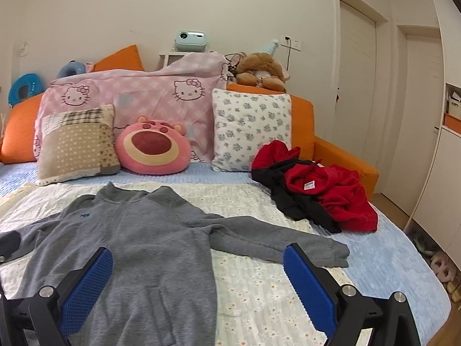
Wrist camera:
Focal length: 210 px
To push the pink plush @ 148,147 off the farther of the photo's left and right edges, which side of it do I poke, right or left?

left

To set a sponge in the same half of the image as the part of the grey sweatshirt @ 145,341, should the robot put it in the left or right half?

left

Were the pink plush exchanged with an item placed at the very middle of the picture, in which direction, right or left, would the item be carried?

left

